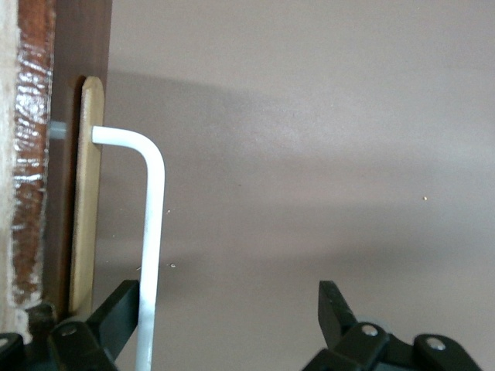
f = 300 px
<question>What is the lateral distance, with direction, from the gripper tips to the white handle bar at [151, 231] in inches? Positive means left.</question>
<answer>1.3</answer>
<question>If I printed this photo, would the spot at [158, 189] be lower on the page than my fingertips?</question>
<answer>no</answer>
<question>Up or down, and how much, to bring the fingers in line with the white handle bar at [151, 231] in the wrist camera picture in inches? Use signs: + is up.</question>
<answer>1.8</answer>
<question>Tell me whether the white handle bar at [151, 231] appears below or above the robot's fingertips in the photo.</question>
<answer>above</answer>
